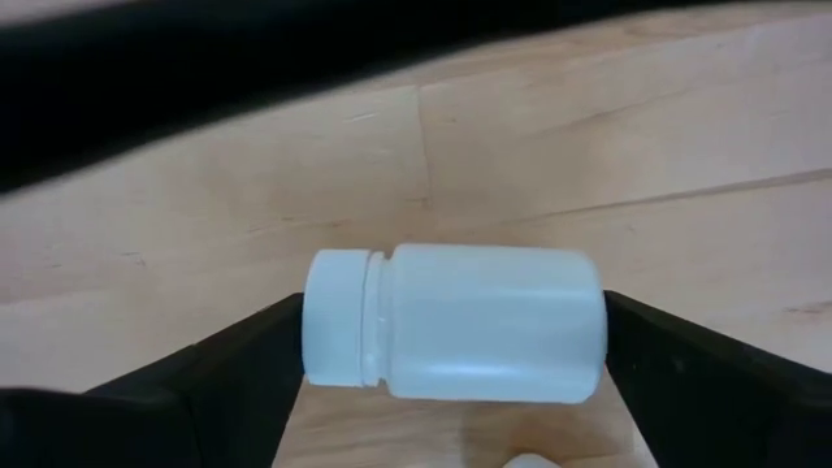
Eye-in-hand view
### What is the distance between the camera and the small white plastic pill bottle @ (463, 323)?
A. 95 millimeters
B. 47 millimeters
A.

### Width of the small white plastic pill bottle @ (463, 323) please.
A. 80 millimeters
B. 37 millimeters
B.

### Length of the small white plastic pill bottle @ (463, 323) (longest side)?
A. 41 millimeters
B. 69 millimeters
B.

